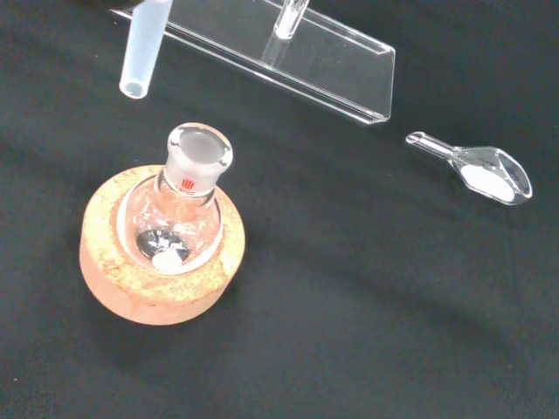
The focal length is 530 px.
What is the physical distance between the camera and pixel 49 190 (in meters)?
0.28

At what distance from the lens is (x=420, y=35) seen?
0.52 metres

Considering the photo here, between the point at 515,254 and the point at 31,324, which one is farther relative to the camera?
the point at 515,254

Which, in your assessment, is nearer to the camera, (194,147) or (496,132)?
(194,147)

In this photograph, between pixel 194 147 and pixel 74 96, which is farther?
pixel 74 96

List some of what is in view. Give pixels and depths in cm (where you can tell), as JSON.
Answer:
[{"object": "cork ring", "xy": [153, 283]}, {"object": "small round-bottom flask", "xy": [185, 203], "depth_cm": 23.2}]

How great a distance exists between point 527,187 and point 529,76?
7.40 inches

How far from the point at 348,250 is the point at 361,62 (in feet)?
0.62

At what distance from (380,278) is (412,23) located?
301mm

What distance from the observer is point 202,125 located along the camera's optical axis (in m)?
0.22

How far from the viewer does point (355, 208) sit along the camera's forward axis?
0.36 m

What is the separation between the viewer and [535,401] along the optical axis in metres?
0.33

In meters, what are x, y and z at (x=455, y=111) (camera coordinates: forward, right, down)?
(0.467, 0.151, -0.086)

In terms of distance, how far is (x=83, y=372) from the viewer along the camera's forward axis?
0.792 ft

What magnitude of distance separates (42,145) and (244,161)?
11.8 centimetres

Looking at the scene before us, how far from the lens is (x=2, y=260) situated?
25.4 centimetres

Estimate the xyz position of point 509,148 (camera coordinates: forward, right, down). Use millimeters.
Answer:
(466, 197, -53)

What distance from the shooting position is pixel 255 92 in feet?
1.26
